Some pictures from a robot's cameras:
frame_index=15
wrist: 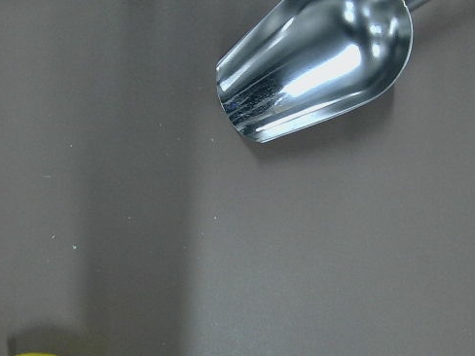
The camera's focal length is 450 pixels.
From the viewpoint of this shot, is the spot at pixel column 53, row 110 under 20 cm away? No
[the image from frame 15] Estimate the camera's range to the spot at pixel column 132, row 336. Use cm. Approx. 37.4 cm
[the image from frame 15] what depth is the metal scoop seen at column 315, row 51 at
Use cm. Approx. 33.8 cm
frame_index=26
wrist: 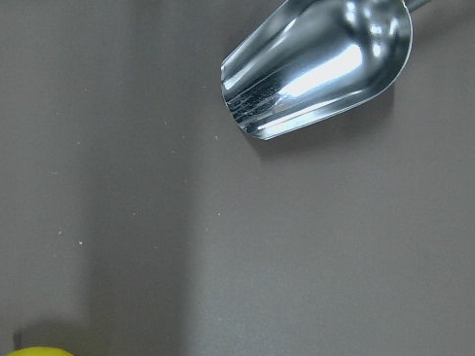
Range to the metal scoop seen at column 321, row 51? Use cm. Approx. 34.6 cm
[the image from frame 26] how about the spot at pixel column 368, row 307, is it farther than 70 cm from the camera No
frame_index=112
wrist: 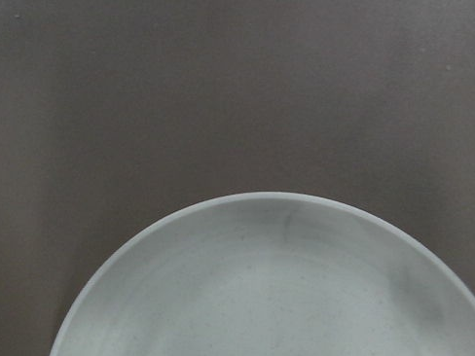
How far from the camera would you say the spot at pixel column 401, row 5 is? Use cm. Approx. 22.2 cm
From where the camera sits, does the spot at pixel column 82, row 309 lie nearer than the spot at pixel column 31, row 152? Yes
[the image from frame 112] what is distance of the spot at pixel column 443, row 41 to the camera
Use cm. Approx. 21.8 cm
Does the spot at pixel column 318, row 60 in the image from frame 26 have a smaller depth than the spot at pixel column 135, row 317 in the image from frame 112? No
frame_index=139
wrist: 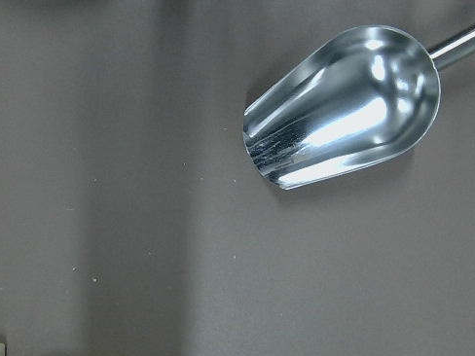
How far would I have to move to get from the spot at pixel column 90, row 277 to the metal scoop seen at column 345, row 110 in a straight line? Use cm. Approx. 25.0 cm
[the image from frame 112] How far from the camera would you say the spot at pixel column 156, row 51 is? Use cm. Approx. 23.5 cm
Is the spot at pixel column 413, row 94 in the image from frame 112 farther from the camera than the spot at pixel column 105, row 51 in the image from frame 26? No
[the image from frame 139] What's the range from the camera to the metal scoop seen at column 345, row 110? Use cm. Approx. 34.4 cm
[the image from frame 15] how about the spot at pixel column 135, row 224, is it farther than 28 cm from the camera Yes
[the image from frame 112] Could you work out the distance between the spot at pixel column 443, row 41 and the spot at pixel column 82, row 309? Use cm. Approx. 21.0 cm
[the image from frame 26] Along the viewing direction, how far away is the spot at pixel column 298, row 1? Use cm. Approx. 34.1 cm
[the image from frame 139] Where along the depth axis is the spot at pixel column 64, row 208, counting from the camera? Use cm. Approx. 37.9 cm
